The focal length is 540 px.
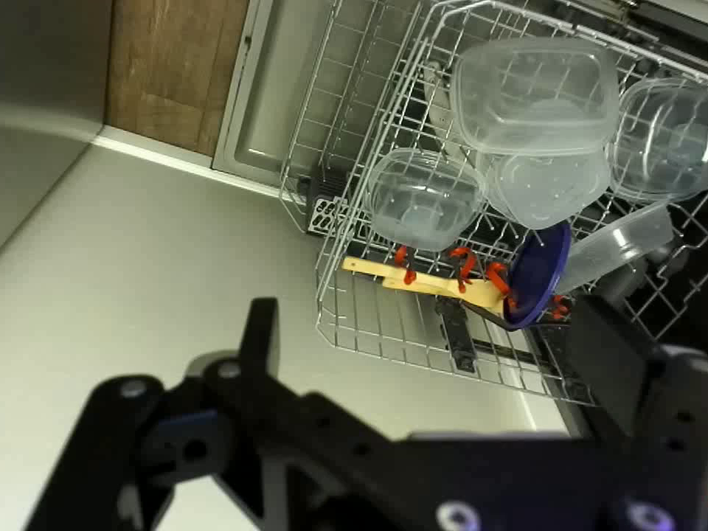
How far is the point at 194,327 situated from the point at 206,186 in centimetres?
40.3

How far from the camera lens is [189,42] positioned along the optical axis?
1.060 m

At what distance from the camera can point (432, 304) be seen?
1022 millimetres

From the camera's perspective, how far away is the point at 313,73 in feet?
3.462

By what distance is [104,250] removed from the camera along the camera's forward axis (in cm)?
92.3

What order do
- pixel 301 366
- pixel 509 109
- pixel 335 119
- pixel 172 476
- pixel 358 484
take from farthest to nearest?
pixel 335 119 > pixel 301 366 > pixel 509 109 > pixel 172 476 > pixel 358 484

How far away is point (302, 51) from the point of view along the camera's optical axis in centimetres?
103.8

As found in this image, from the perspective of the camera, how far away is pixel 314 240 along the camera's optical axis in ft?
3.774

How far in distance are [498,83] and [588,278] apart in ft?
1.084

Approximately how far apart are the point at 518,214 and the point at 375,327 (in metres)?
0.308

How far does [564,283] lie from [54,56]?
0.871m

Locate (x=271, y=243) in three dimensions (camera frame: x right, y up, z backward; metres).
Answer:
(-0.169, 0.044, -1.091)

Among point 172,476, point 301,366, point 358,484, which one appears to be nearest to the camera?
point 358,484

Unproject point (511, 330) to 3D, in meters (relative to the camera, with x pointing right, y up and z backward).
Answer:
(0.265, -0.109, -0.927)

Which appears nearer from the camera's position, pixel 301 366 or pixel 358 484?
pixel 358 484

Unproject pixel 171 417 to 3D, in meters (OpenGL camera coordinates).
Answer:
(-0.037, -0.031, -0.108)

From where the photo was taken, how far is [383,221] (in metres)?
0.844

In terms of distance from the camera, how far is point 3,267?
32.37 inches

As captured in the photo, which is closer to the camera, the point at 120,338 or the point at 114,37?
the point at 120,338

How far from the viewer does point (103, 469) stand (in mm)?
84

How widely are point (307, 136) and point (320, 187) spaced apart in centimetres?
13.8

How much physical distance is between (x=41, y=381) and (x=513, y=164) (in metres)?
0.704
